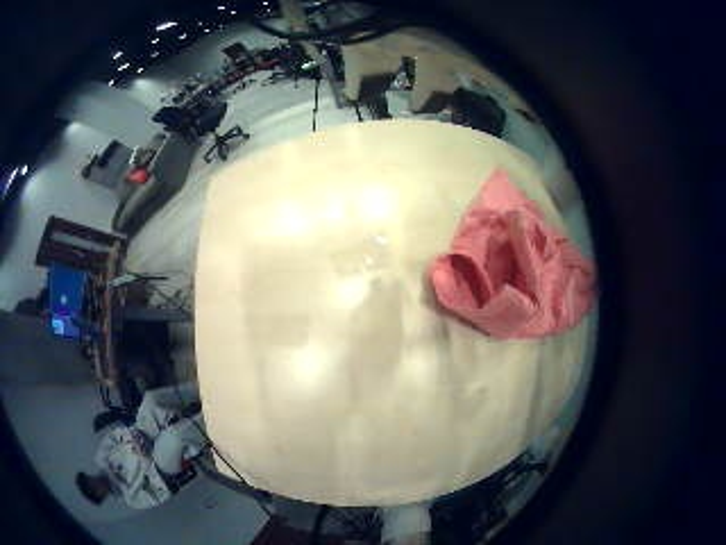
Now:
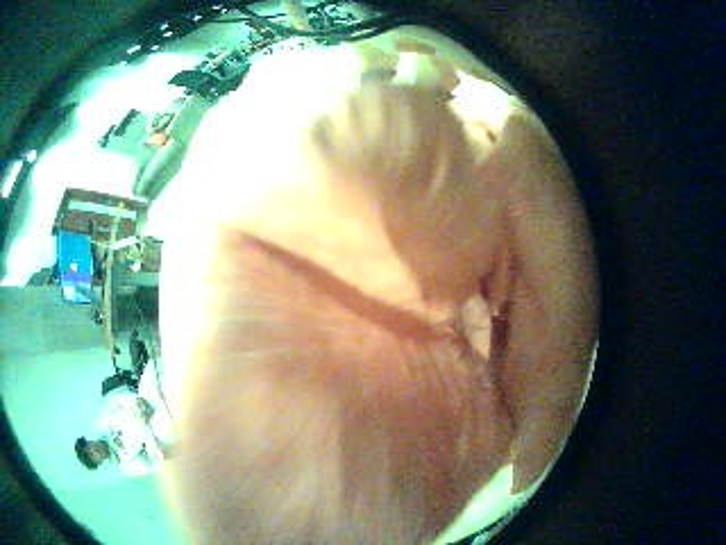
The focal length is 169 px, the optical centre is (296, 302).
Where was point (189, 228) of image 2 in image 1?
[227, 273]
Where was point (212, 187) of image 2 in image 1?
[242, 250]
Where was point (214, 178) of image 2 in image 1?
[243, 244]
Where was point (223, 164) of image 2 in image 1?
[248, 236]
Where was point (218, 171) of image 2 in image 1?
[245, 240]
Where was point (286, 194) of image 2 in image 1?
[290, 261]
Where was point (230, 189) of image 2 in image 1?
[257, 254]
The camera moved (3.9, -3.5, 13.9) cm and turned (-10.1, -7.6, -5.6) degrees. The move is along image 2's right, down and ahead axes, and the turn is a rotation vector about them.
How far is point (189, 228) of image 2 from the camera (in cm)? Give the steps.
Same point in image 1: (227, 273)
Lens distortion: too large to triangulate
Estimated depth ≈ 15.9 cm
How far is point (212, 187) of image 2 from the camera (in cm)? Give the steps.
Same point in image 1: (242, 250)
Lens distortion: too large to triangulate
Estimated depth ≈ 14.1 cm
